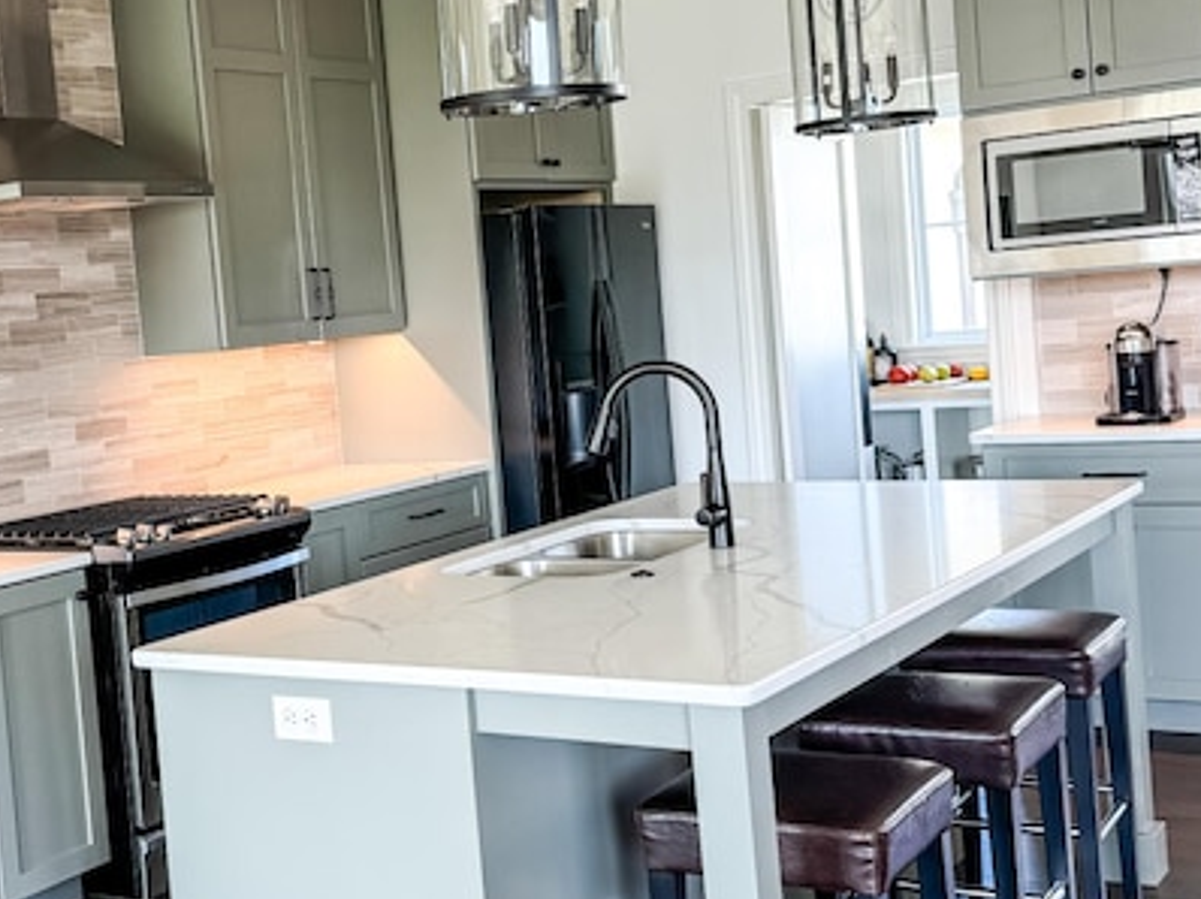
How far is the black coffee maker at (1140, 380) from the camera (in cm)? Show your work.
Edge pixels: (1139, 321), (1139, 425)
True span ≈ 30.1 cm
Span in the image = 425 - 321 = 104 px
Focal length ≈ 1780 px
Distance = focal length × true span / span in the image = 1780 × 30.1 / 104 = 515.2 cm
